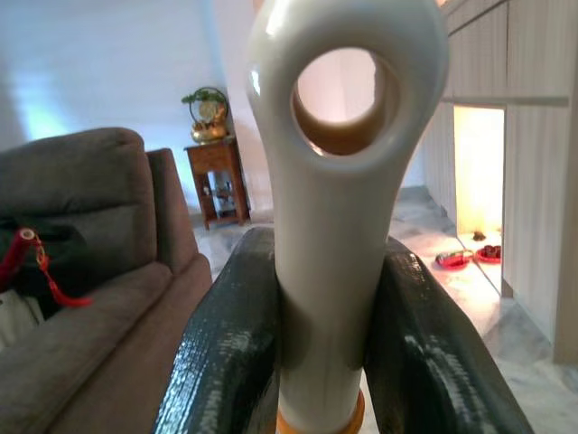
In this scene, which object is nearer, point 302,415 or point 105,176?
point 302,415

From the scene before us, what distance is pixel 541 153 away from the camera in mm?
1032

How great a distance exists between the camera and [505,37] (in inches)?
46.45

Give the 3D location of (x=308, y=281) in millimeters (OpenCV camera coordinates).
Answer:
(3, 12, 67)

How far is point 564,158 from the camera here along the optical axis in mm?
916

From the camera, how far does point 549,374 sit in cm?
105.1

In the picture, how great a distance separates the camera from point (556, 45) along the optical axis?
2.947 feet

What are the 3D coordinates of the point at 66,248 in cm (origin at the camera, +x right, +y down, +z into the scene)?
(-51.5, 7.6, 83.7)

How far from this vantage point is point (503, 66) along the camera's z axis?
3.991 ft

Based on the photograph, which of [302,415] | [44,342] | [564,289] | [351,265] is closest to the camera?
[351,265]

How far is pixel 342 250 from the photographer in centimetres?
6.0

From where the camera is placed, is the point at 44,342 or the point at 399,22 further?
the point at 44,342

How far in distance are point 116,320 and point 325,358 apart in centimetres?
85.9

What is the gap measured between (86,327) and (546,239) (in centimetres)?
121.8

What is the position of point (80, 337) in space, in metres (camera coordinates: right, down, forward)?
(-0.451, 0.262, 0.782)

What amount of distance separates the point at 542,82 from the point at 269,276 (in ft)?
3.915

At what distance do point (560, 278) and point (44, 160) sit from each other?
1373 mm

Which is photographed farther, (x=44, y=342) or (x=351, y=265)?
(x=44, y=342)

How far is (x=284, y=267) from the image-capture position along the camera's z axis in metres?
0.068

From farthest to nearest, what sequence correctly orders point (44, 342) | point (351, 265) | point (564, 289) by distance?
point (564, 289) > point (44, 342) > point (351, 265)

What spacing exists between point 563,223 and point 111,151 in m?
1.156

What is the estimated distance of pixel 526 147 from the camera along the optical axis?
44.28 inches

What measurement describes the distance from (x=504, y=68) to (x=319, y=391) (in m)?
1.424
